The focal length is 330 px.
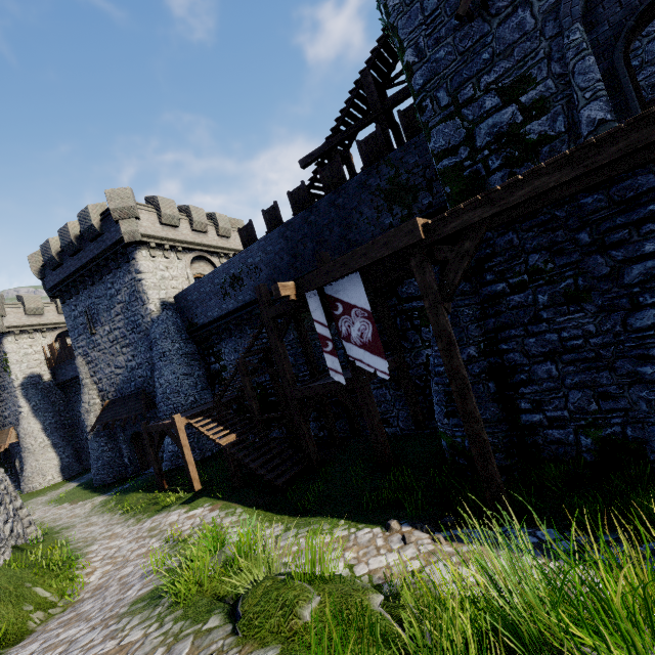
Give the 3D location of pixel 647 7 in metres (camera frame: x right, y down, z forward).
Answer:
(6.34, -6.34, 6.49)

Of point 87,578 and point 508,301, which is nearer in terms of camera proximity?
point 508,301

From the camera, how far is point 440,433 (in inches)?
351

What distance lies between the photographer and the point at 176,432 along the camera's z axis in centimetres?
1341

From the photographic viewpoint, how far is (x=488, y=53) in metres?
7.65

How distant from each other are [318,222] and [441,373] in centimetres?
845

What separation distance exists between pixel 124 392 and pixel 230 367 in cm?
833

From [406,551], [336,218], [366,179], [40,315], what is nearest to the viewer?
[406,551]

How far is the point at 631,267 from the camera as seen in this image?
6227 millimetres

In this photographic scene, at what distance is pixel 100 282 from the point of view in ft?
71.5

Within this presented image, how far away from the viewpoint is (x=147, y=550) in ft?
31.3

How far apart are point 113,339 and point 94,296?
331cm

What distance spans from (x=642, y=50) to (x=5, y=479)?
28430 millimetres

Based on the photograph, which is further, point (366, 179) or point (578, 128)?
point (366, 179)

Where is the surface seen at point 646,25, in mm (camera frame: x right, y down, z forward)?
(6578, -6240, 6758)

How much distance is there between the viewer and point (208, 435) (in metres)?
13.0

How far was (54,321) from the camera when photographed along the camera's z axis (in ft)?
105

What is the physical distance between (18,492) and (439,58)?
140ft

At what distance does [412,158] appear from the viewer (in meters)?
11.2

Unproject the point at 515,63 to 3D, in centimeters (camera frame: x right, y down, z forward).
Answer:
(422, -593, 736)

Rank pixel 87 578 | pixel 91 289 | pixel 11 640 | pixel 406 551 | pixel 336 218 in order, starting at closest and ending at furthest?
1. pixel 406 551
2. pixel 11 640
3. pixel 87 578
4. pixel 336 218
5. pixel 91 289

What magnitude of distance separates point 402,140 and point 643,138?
11.4 meters

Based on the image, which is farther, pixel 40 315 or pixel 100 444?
pixel 40 315
